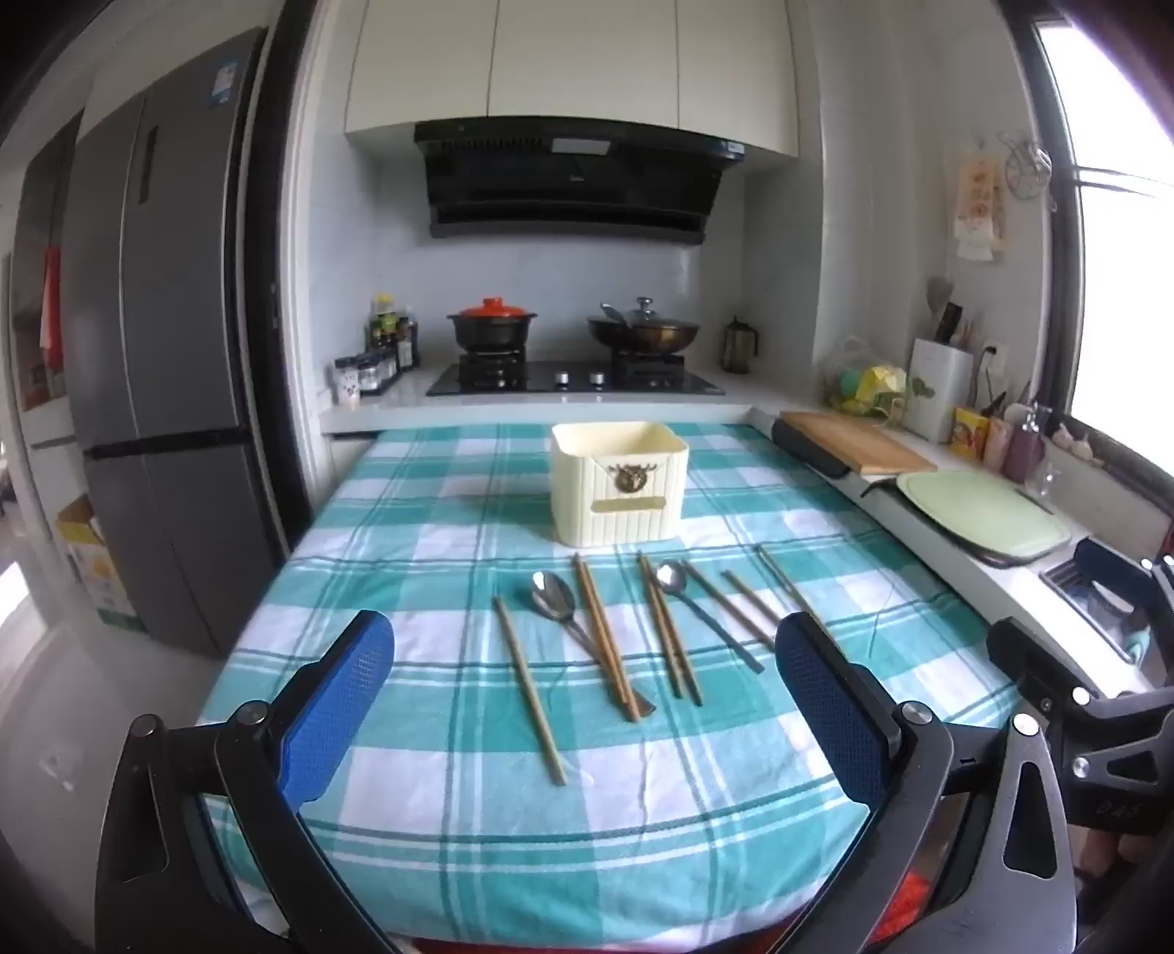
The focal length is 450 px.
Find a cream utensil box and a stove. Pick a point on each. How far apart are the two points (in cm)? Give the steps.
Cream utensil box: at (617, 478), depth ≈ 54.0 cm
Stove: at (503, 372), depth ≈ 118.4 cm
Gap in the image plane ≈ 39.1 cm
Depth gap = 118.4 - 54.0 = 64.4 cm
Total distance = √(gap in the image plane² + depth gap²) = √(39.1² + 64.4²) = 75.3 cm
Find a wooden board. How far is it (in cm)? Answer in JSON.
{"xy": [858, 442], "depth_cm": 77.4}
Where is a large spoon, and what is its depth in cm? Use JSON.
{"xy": [552, 597], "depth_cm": 45.8}
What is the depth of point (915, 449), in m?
0.830
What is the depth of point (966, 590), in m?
0.424
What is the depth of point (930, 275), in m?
0.858
